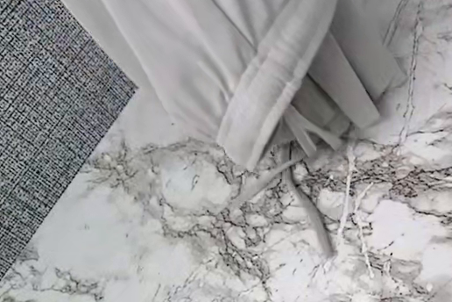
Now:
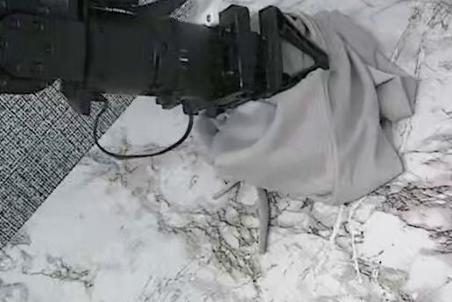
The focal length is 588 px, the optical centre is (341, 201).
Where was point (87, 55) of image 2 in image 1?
moved
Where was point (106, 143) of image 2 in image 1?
[105, 148]
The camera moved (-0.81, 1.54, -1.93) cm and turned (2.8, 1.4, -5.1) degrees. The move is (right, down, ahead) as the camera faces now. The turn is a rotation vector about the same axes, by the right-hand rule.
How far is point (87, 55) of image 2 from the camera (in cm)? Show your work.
Match in image 1: it moved, so can't triangulate
Depth: about 39.9 cm
